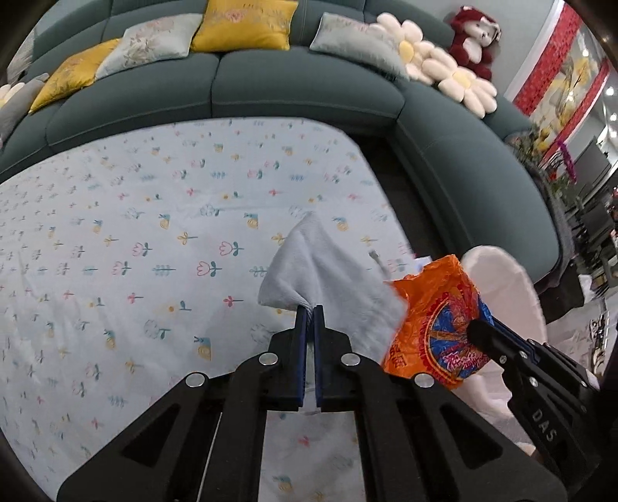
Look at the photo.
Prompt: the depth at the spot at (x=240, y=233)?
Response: 23.1 cm

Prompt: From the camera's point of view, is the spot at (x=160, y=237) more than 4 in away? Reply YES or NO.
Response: YES

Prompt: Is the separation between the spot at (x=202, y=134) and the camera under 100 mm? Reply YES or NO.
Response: NO

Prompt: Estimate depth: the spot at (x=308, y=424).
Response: 15.6 cm

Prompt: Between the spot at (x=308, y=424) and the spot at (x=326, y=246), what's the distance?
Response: 14.6 cm

